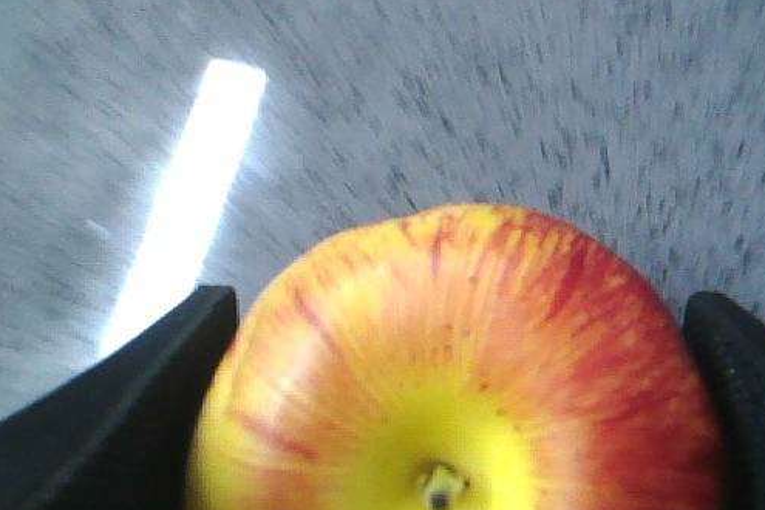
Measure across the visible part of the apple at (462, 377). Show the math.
Physical size ≈ 6.0 cm
Opposite edges: (215, 377), (699, 377)
Size in pixels = 699 - 215 = 484 px
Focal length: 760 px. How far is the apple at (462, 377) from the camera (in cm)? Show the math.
Distance from the camera = focal length × physical size / size in pixels = 760 × 6.0 / 484 = 9.4 cm
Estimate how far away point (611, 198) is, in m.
0.186
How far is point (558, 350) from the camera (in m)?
0.089
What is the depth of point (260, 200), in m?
0.193
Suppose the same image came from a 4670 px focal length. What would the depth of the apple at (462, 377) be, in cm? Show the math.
Distance from the camera = focal length × physical size / size in pixels = 4670 × 6.0 / 484 = 57.9 cm
